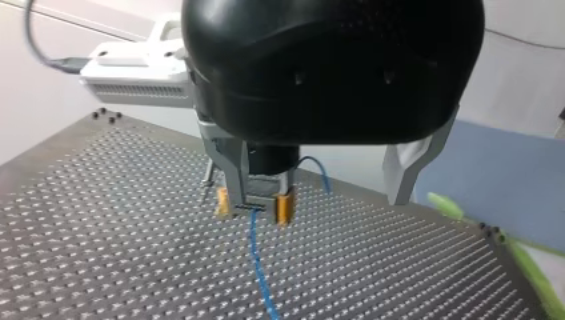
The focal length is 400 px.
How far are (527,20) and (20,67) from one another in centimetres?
140.0

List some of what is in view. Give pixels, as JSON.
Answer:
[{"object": "cable", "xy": [260, 274]}]

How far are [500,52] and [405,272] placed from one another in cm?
86.9

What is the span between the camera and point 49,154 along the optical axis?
58.9 centimetres

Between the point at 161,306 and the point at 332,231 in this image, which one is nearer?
the point at 161,306

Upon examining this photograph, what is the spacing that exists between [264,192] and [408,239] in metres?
0.400

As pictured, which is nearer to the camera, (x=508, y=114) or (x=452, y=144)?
(x=452, y=144)

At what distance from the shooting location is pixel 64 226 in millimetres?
469

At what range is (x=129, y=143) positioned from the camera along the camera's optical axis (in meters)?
0.684

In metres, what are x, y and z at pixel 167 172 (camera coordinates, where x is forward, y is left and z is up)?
(0.637, 0.186, -0.006)

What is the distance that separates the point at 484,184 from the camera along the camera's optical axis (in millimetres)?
968

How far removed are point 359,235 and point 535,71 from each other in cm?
91.4

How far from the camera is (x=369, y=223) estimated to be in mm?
680

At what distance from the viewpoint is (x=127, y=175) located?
0.597 meters

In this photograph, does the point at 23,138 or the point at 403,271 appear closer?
the point at 403,271

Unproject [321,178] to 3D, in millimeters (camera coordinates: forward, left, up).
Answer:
(781, -69, -18)

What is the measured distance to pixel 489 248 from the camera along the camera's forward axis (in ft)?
2.380

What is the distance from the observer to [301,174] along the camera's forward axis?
0.771 meters
